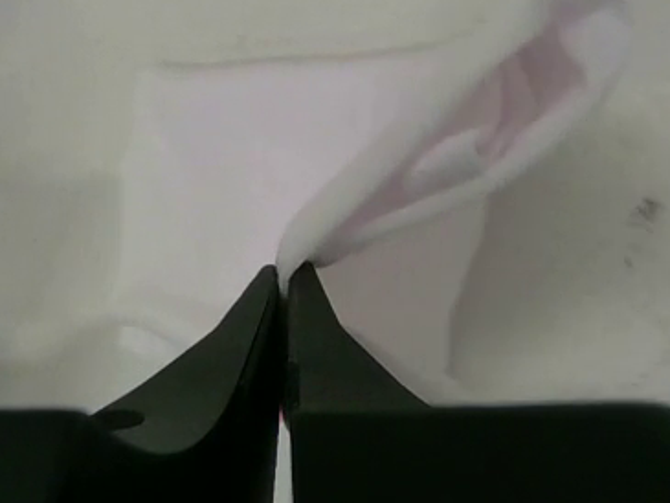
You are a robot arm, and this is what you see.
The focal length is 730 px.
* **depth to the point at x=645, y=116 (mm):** 241
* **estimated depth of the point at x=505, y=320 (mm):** 272
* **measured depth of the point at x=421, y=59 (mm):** 296
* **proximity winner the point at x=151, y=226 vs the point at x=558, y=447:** point at x=558, y=447
